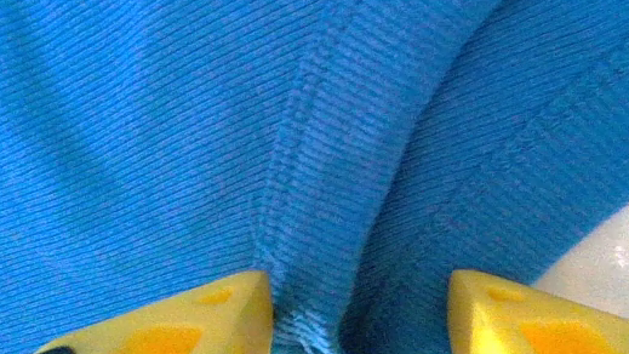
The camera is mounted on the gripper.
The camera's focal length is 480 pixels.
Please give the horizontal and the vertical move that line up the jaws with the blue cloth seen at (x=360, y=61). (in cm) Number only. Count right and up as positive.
[0.0, 4.5]

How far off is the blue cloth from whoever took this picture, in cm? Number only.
8.0

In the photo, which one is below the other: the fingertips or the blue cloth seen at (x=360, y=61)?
the fingertips

